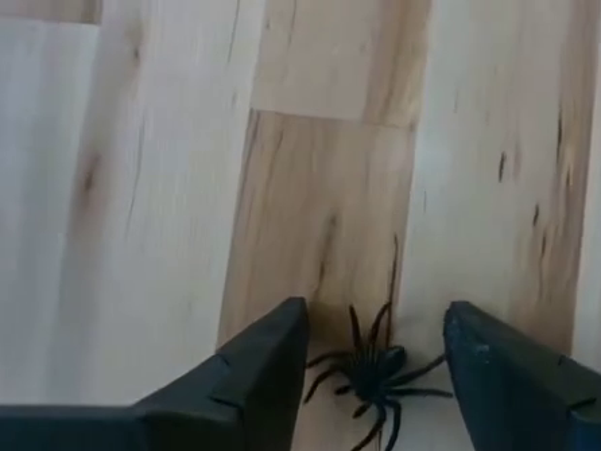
- What's the fingertip-to-target distance if the target is the black spider decoration near (373, 377)? Tell me briefly.
- 0.020 m away.
